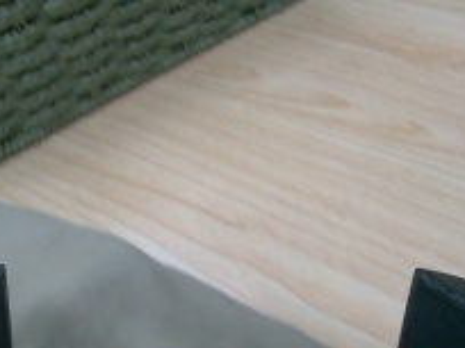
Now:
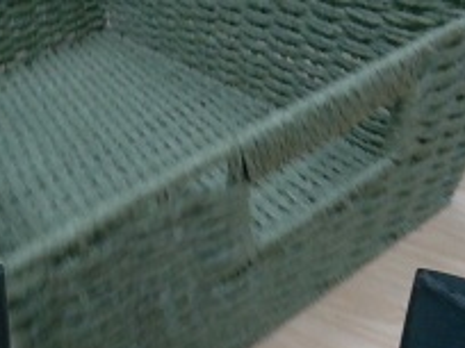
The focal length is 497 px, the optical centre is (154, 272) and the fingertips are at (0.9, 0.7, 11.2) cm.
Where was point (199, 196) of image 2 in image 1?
out of view
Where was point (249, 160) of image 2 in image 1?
out of view
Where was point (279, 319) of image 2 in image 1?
[135, 78]
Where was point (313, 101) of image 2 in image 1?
out of view
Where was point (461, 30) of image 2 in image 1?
out of view
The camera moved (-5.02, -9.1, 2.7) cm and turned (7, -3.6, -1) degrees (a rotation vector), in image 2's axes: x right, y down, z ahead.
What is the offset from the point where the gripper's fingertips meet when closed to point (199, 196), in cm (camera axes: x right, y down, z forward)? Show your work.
In image 1: out of view, so can't triangulate
Depth by eye ≈ 15.0 cm
Right of the camera = (x − centre x) × depth ÷ focal length = (199 − 154) × 15.0 ÷ 497 = 1.4 cm
Down from the camera = (y − centre y) × depth ÷ focal length = (196 − 272) × 15.0 ÷ 497 = -2.3 cm
From the fingertips = (right, down, depth) − fingertips = (1.4, -2.3, 15.0) − (0.9, 0.7, 11.2) = (0.5, -3.0, 3.8) cm
Would closing now pinch that exact spot? no
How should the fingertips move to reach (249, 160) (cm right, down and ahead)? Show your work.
In image 1: out of view, so can't triangulate
Depth by eye ≈ 15.5 cm
Right of the camera = (x − centre x) × depth ÷ focal length = (249 − 154) × 15.5 ÷ 497 = 3.0 cm
Down from the camera = (y − centre y) × depth ÷ focal length = (160 − 272) × 15.5 ÷ 497 = -3.5 cm
From the fingertips = (right, down, depth) − fingertips = (3.0, -3.5, 15.5) − (0.9, 0.7, 11.2) = (2.1, -4.2, 4.3) cm
Would closing now pinch that exact spot? no
